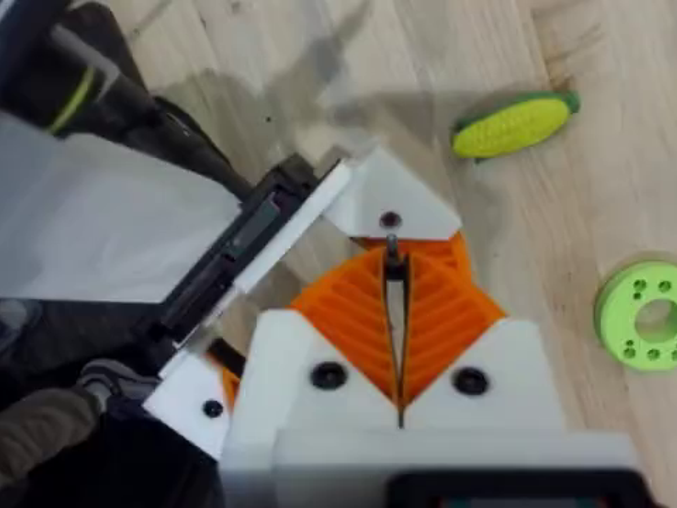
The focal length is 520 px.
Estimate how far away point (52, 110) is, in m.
0.12
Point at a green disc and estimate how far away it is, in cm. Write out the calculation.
Pixel: (655, 311)
Endpoints: (655, 261), (655, 370)
Size in pixels = 370 − 261 = 109 px
Actual size ≈ 9.0 cm
Distance = focal length × actual size / size in pixels = 520 × 9.0 / 109 = 42.9 cm
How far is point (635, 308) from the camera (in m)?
0.40
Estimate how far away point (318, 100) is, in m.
0.39
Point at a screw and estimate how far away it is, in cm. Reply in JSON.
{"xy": [329, 373], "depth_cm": 14.0}
